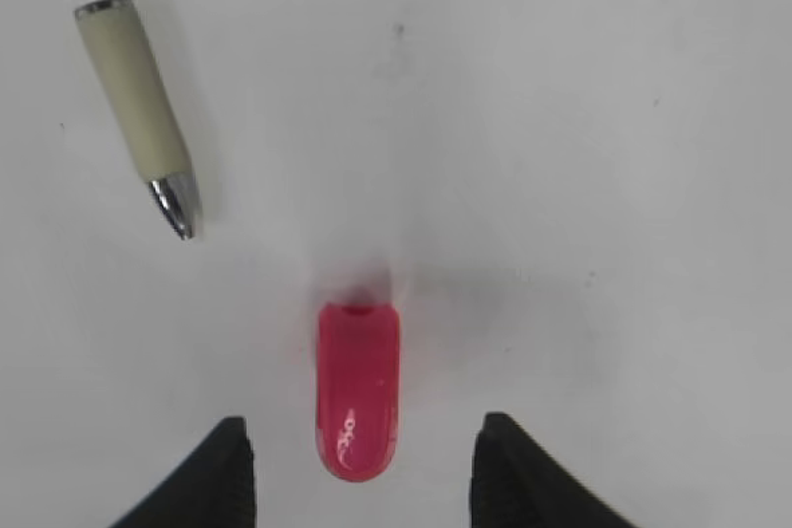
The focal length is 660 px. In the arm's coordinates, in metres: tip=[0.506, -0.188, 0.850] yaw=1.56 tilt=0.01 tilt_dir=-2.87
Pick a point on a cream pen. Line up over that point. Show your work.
Cream pen: at (138, 107)
Going straight down, the gripper lands at: (357, 346)
Gap right in the image: about -0.050 m
Gap up in the image: about 0.049 m
Image right, in the arm's axes = (cos(yaw), sin(yaw)) = (cos(1.56), sin(1.56)) = (0.011, 1.000)
Image up, in the arm's axes = (-sin(yaw), cos(yaw)) = (-1.000, 0.011)
Move = gap right * image right + gap up * image up = -0.050 * (0.011, 1.000) + 0.049 * (-1.000, 0.011) = (-0.050, -0.049) m
Target = tip + move = (0.506, -0.188) + (-0.050, -0.049) = (0.456, -0.237) m
Distance to move = sqrt((-0.050)^2 + (-0.049)^2) = 0.070 m
Lined up to begin with (within 0.02 m)? 0.070 >= 0.02, so no
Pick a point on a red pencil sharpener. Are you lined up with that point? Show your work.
Red pencil sharpener: at (359, 387)
Going straight down, the gripper lands at: (357, 346)
Gap right in the image: about 0.001 m
Gap up in the image: about -0.007 m
Image right, in the arm's axes = (cos(yaw), sin(yaw)) = (cos(1.56), sin(1.56)) = (0.011, 1.000)
Image up, in the arm's axes = (-sin(yaw), cos(yaw)) = (-1.000, 0.011)
Move = gap right * image right + gap up * image up = 0.001 * (0.011, 1.000) + (-0.007) * (-1.000, 0.011) = (0.007, 0.001) m
Target = tip + move = (0.506, -0.188) + (0.007, 0.001) = (0.513, -0.187) m
Distance to move = sqrt(0.007^2 + 0.001^2) = 0.007 m
Lined up (within 0.02 m)? 0.007 < 0.02, so yes
